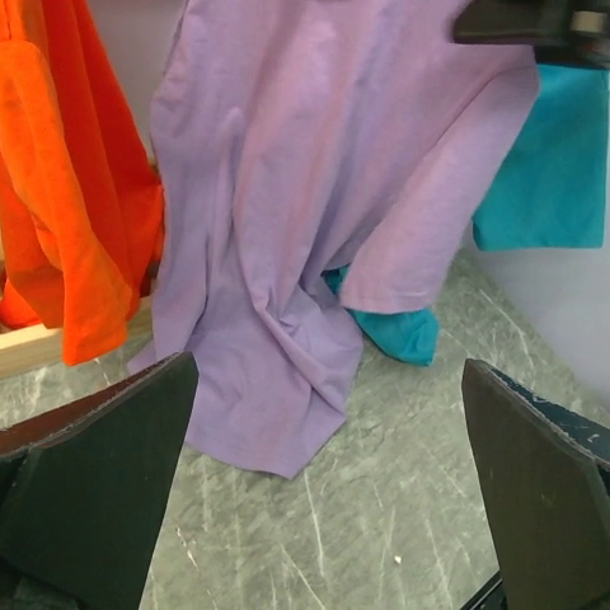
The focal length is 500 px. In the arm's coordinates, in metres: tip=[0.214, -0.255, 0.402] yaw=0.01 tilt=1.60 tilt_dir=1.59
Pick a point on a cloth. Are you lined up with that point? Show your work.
Cloth: at (329, 134)
Spot straight below the gripper: (181, 606)
Offset right in the image ≈ 0.026 m
Offset up in the image ≈ 0.346 m
Image right, in the arm's axes = (cos(yaw), sin(yaw)) = (cos(0.01), sin(0.01)) = (1.000, 0.010)
Image up, in the arm's axes = (-sin(yaw), cos(yaw)) = (-0.010, 1.000)
Move = offset right × image right + offset up × image up = 0.026 × (1.000, 0.010) + 0.346 × (-0.010, 1.000) = (0.023, 0.346) m
New position = tip + move = (0.214, -0.255) + (0.023, 0.346) = (0.237, 0.091) m
Length of the move = √(0.023² + 0.346²) = 0.347 m
Lined up (within 0.02 m)? 0.347 ≥ 0.02, so no
